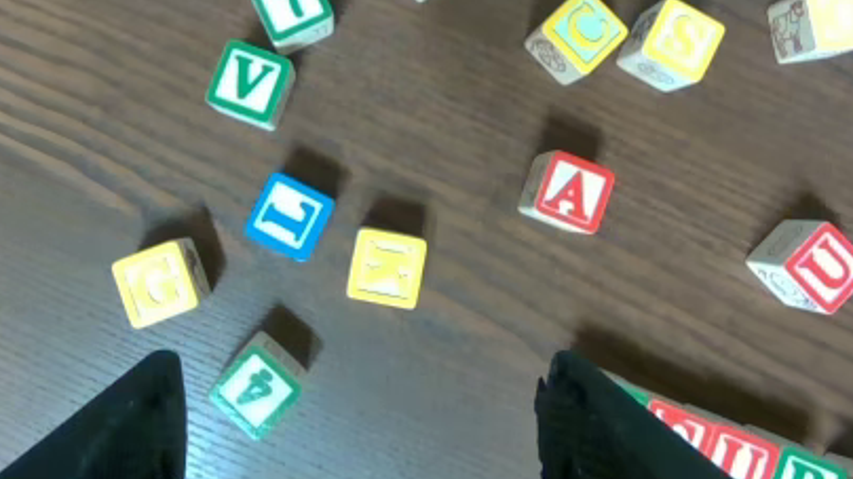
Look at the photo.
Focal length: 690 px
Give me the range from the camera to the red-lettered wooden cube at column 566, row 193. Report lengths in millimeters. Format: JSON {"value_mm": 300}
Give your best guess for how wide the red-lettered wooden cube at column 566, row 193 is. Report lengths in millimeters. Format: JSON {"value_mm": 34}
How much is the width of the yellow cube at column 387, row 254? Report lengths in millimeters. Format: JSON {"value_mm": 29}
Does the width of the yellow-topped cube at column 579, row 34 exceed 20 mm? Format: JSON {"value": true}
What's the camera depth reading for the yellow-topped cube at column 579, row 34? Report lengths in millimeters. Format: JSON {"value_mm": 305}
